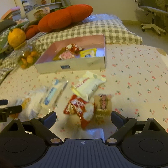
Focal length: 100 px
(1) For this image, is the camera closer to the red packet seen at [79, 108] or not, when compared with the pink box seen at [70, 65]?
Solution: yes
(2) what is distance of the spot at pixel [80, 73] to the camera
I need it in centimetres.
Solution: 29.9
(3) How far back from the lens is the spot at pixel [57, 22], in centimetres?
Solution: 42.0
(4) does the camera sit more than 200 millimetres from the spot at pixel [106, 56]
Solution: yes
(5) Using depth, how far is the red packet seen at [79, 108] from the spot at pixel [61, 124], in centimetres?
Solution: 6.1
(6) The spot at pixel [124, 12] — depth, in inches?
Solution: 61.8
